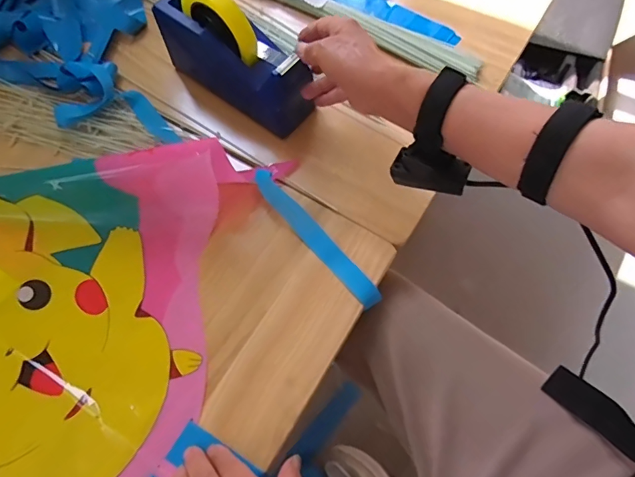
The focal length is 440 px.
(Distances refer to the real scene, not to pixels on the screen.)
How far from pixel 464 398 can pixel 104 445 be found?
35.7cm

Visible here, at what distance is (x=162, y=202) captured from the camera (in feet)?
1.62

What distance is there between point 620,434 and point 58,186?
59.4 cm

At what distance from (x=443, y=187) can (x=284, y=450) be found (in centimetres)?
73.0

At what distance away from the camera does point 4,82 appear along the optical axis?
1.957 ft

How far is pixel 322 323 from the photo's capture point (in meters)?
0.47

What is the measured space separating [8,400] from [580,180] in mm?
553

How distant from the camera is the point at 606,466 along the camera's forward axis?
383mm

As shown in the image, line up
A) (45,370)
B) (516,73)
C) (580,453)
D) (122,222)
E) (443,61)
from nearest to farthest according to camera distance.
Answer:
(580,453) < (45,370) < (122,222) < (443,61) < (516,73)

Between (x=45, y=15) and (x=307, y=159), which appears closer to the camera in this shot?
(x=307, y=159)

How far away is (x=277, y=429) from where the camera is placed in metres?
0.43

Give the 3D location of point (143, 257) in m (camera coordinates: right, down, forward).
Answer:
(-0.199, 0.022, 0.504)

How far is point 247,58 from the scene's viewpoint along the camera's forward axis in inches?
19.84

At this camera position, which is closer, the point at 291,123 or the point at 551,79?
the point at 291,123

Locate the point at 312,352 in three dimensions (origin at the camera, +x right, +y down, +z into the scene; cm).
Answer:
(-0.5, 11.8, 45.8)

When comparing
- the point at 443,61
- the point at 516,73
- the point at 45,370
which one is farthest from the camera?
the point at 516,73

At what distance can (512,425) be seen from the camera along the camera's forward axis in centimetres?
42.3

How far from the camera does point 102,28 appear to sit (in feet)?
2.05

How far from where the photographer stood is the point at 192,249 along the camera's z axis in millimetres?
504

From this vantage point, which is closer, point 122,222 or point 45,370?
point 45,370

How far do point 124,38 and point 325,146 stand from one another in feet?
1.10

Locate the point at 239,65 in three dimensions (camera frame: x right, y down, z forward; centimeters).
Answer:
(-8.9, -19.9, 50.7)

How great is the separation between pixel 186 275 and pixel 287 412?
186 millimetres
